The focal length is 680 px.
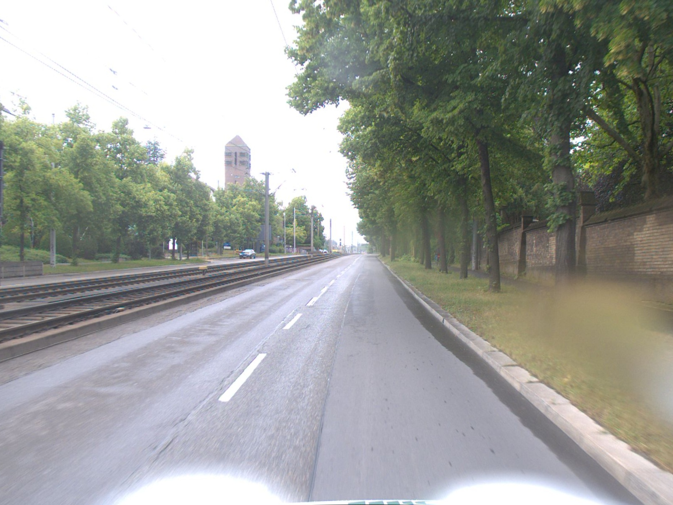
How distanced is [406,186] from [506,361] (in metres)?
28.7

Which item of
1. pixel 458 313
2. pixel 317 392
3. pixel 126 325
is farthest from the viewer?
pixel 458 313

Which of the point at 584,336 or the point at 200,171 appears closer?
the point at 584,336

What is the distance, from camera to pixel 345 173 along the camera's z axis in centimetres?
4456

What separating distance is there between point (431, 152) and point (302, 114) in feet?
29.3

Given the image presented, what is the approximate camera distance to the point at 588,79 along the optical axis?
12533 mm

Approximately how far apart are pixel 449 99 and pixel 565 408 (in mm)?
14155

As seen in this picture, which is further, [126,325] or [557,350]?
[126,325]

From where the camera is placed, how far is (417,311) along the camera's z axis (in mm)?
16829

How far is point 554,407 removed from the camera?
618cm

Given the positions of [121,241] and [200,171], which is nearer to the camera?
[121,241]

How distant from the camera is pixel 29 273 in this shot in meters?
38.0

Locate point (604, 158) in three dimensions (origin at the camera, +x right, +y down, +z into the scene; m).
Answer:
(12.66, -4.24, 31.51)

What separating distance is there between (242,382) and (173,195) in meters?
53.6

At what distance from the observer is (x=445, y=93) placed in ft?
62.9

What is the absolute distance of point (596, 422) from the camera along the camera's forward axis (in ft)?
18.3

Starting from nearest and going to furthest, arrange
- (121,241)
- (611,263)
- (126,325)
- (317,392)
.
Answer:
(317,392) → (126,325) → (611,263) → (121,241)

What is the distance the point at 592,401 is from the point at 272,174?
165 feet

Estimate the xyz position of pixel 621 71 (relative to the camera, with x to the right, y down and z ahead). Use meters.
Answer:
(4.08, -2.47, 9.57)

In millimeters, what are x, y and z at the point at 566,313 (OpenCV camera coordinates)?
(4467, 1130, 13021)

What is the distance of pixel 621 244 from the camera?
19.6 metres

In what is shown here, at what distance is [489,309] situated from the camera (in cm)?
1484

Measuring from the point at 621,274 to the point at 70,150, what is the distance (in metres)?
39.2
